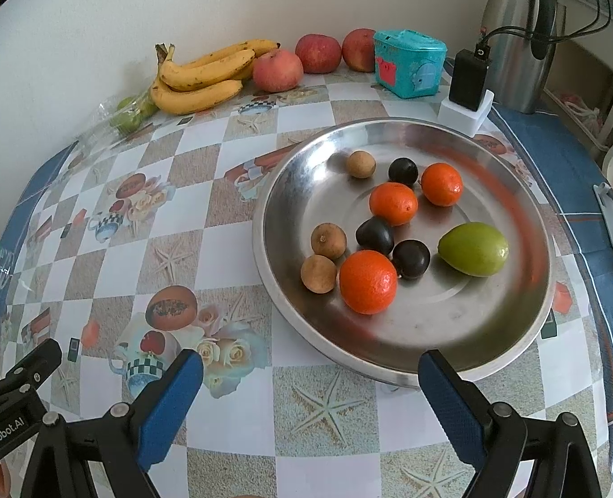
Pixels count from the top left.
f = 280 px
Input: Which is farther from the spot the photo was taken from, the steel tray seen at column 489, row 326 or the teal tin seen at column 409, row 62? Answer in a sentence.
Output: Between the steel tray seen at column 489, row 326 and the teal tin seen at column 409, row 62, the more distant from the lens is the teal tin.
Input: Which one is farther, camera-wise: the charger seen at column 469, row 84 or the green fruit seen at column 474, row 248? Answer in a sentence.
Output: Measured from the camera, the farther of the charger seen at column 469, row 84 and the green fruit seen at column 474, row 248 is the charger.
Input: Find the depth of point column 315, row 396. Answer in a sentence.
Output: Measured from the camera, point column 315, row 396 is 15.5 centimeters away.
Input: Tell me how far it is between the charger seen at column 469, row 84 and the green fruit seen at column 474, row 248. Answer in a sentence.
Output: The charger seen at column 469, row 84 and the green fruit seen at column 474, row 248 sit about 20.1 centimeters from each other.
Input: Can you tell how far point column 199, row 431 is from the camera? Answer in a sentence.
Output: Point column 199, row 431 is at a depth of 14.9 centimeters.
